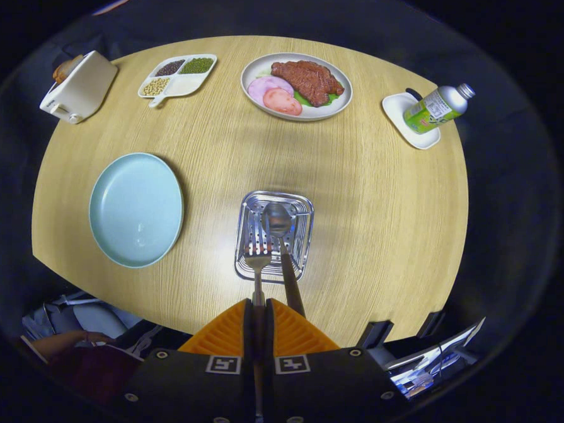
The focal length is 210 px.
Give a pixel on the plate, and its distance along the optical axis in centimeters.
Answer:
(137, 210), 28.3 centimeters

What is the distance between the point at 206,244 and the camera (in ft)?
0.957

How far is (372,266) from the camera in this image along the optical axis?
301mm

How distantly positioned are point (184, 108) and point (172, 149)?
0.099 meters

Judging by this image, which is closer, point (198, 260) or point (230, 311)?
point (230, 311)

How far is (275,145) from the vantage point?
30.8cm

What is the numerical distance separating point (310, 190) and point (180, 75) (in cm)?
37.0

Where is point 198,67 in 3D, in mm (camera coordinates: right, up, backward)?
(-158, 341, -295)

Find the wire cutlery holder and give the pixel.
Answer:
(274, 235)

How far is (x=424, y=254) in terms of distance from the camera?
307mm

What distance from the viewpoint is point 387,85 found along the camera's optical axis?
1.078 ft

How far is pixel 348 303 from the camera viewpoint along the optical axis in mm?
295

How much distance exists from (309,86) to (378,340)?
529mm

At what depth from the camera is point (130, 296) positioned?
0.274 meters

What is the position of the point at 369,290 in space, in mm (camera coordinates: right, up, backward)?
(149, -148, -298)

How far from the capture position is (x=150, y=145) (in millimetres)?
296

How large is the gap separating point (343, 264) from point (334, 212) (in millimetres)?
92

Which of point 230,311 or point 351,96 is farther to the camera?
point 351,96

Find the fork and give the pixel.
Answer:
(258, 265)

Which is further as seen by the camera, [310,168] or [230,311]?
[310,168]
